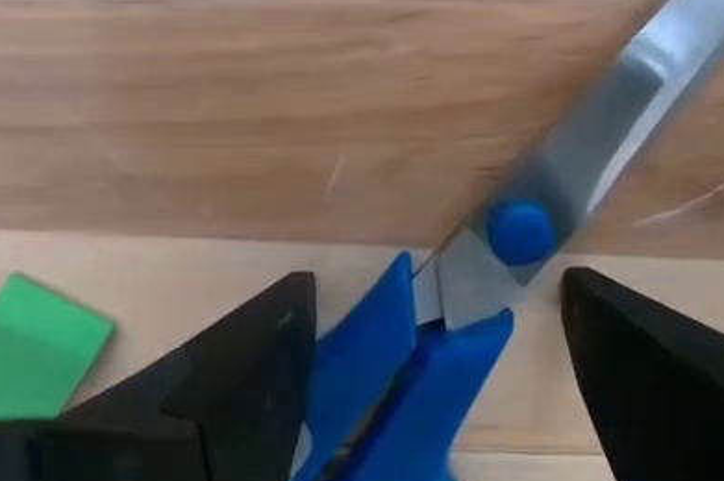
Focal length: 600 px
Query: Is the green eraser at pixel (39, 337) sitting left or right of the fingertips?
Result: For the green eraser at pixel (39, 337), it's left.
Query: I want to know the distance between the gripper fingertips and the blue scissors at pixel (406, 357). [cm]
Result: About 1.5 centimeters.
